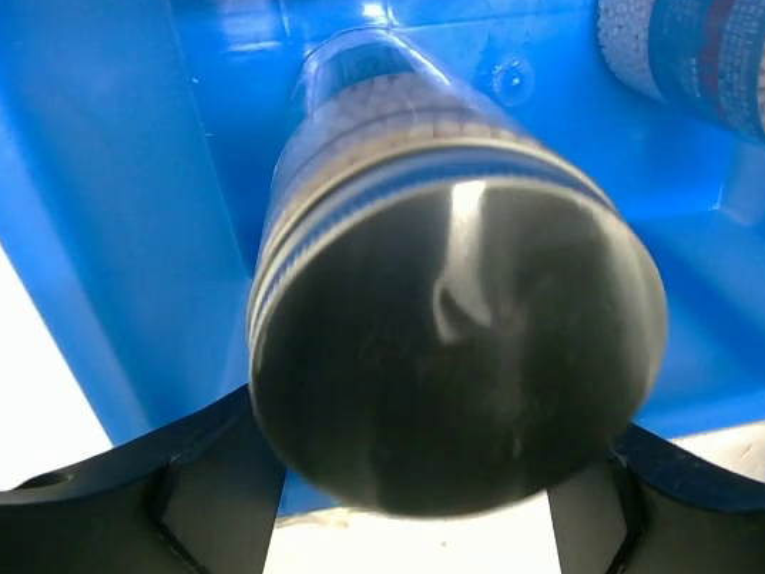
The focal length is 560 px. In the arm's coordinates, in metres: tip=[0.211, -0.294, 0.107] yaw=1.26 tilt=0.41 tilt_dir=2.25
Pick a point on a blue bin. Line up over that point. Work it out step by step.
Blue bin: at (141, 84)
Where the gripper would land: (370, 244)
Error right in the image ~ -0.061 m
Error up in the image ~ 0.070 m
Image right, in the arm's axes = (cos(yaw), sin(yaw)) = (cos(1.26), sin(1.26)) = (0.306, 0.952)
Image up, in the arm's axes = (-sin(yaw), cos(yaw)) = (-0.952, 0.306)
Move = error right * image right + error up * image up = -0.061 * (0.306, 0.952) + 0.070 * (-0.952, 0.306) = (-0.085, -0.037) m
Goal = tip + move = (0.211, -0.294) + (-0.085, -0.037) = (0.126, -0.331) m
Distance to move = sqrt((-0.085)**2 + (-0.037)**2) = 0.093 m
Already lined up (within 0.02 m)? 0.093 >= 0.02, so no
